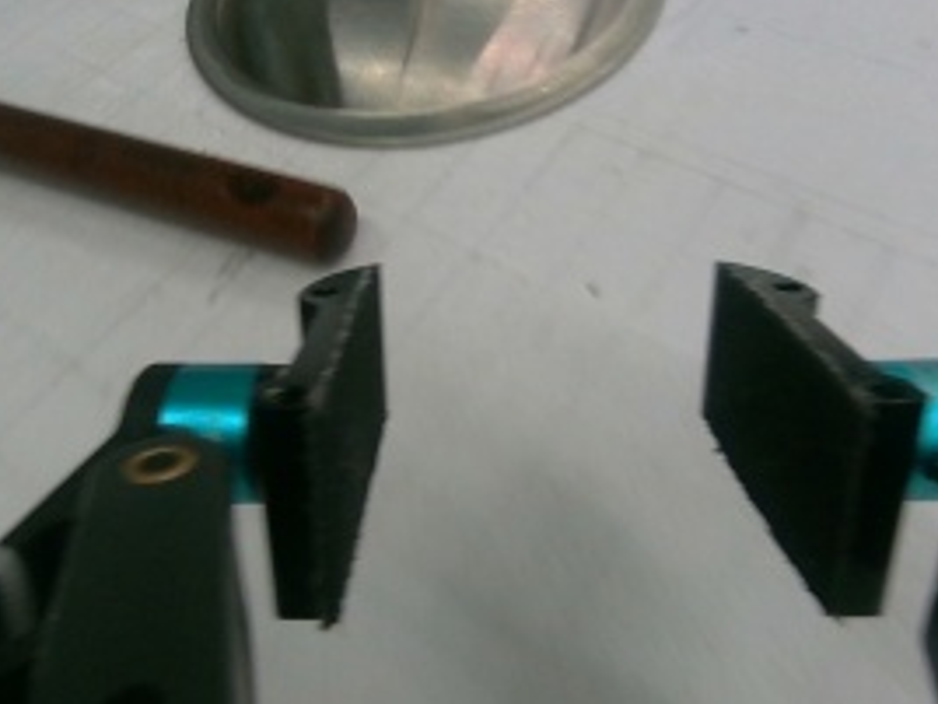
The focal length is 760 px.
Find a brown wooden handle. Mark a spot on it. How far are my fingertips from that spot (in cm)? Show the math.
Where the fingertips would meet: at (528, 341), depth ≈ 11.2 cm
Brown wooden handle: at (292, 215), depth ≈ 16.8 cm
Ahead = object depth − fingertip depth = 16.8 − 11.2 = 5.6 cm
Right of the fingertips ≈ -4.8 cm
Down from the fingertips ≈ -2.4 cm
Total distance = √(ahead² + right² + down²) = √(5.6² + (-4.8)² + (-2.4)²) = 7.8 cm
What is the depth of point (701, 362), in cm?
15.3
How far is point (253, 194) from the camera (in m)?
0.17
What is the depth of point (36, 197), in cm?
20.0
